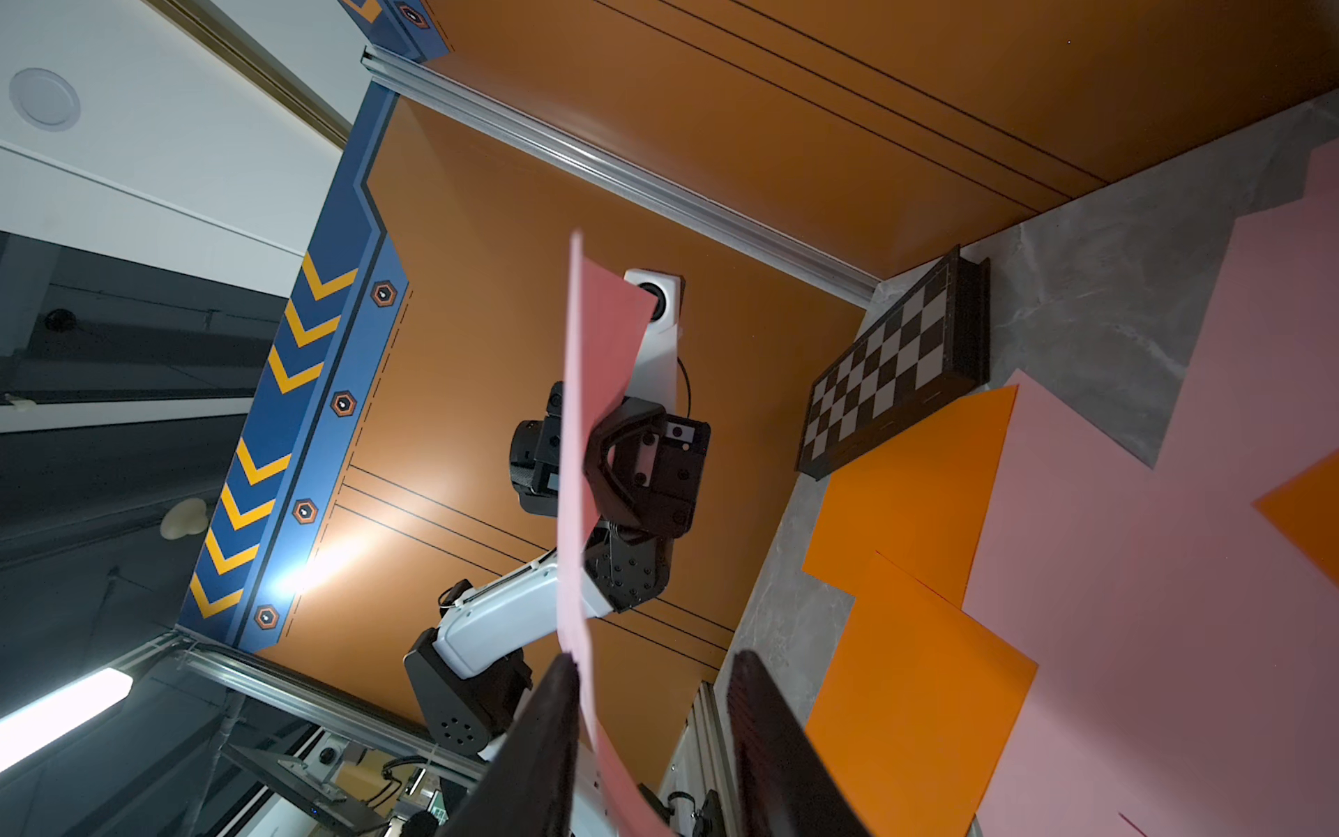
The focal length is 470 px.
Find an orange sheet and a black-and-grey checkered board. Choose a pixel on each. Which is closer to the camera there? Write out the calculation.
Orange sheet: pixel (909, 498), depth ≈ 49.3 cm
Black-and-grey checkered board: pixel (899, 358), depth ≈ 54.6 cm
Comparison: 49.3 < 54.6
Closer: orange sheet
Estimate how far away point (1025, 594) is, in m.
0.328
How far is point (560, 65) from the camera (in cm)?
61.3
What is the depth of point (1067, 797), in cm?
25.9
